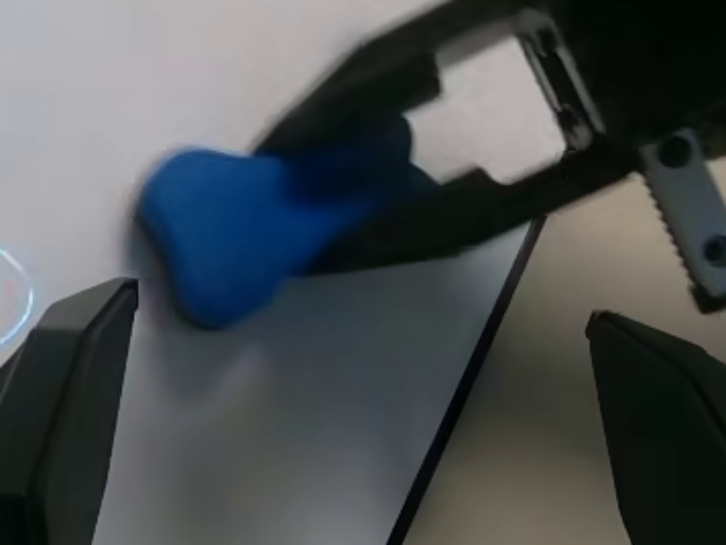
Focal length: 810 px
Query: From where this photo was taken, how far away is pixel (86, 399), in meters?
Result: 0.092 m
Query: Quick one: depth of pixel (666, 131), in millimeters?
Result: 160 mm
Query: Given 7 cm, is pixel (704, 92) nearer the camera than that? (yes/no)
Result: no
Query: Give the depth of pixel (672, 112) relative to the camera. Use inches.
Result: 6.2 in
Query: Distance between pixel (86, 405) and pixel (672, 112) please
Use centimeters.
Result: 12.1 cm
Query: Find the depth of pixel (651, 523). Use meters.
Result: 0.104 m
